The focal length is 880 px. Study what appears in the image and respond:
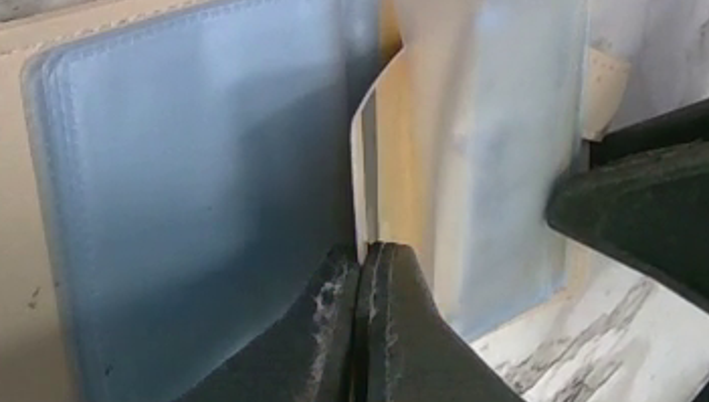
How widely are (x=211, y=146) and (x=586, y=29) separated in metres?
0.10

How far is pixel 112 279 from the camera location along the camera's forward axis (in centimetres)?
15.1

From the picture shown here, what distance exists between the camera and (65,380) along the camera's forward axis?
0.501 ft

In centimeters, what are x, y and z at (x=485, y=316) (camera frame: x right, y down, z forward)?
(3.2, 2.8, 21.4)

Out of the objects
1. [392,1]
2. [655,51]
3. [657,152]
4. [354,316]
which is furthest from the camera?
[655,51]

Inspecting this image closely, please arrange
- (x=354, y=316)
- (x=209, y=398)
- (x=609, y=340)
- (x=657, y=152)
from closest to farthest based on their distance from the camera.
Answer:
(x=209, y=398)
(x=354, y=316)
(x=657, y=152)
(x=609, y=340)

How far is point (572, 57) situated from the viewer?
0.20 m

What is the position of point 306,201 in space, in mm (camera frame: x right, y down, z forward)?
(-9, 0, 174)

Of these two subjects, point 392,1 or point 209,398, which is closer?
point 209,398

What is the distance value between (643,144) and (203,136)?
0.386 feet

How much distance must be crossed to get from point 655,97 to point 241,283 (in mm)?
143

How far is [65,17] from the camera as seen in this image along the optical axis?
133 mm

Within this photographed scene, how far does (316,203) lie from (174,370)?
0.135ft

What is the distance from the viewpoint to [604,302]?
0.26 metres

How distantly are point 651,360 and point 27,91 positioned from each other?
23.3 centimetres

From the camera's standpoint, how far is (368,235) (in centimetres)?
17.5

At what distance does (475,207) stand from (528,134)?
0.02m

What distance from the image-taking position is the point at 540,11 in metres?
0.19

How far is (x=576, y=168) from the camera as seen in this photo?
21.9 centimetres

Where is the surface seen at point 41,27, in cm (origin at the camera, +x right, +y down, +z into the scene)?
(-4.6, -2.6, 13.2)

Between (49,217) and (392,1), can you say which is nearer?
(49,217)

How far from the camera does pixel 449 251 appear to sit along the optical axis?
7.77 inches

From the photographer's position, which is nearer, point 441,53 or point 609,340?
point 441,53
